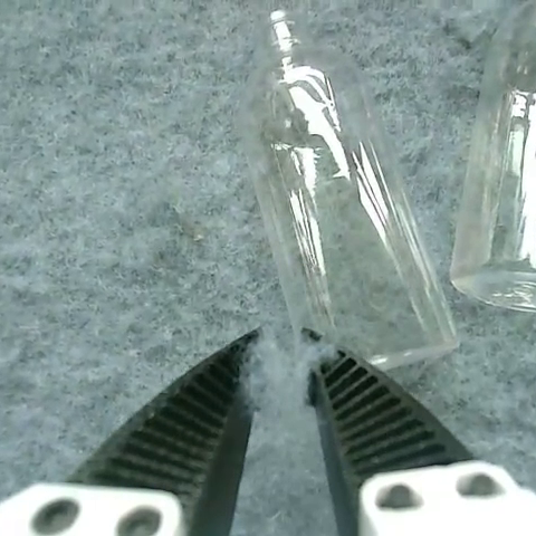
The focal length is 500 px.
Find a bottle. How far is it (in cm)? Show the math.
Location: (357, 278)
Endpoints: (268, 26), (388, 368)
Size in the image = √((388 − 268)² + (368 − 26)²) = 362 px
Actual size ≈ 12.9 cm
Depth = focal length × actual size ÷ size in the image = 500 × 12.9 ÷ 362 = 17.8 cm
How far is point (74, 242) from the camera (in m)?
0.17
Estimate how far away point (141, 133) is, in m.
0.17
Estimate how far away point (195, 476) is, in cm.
8.4
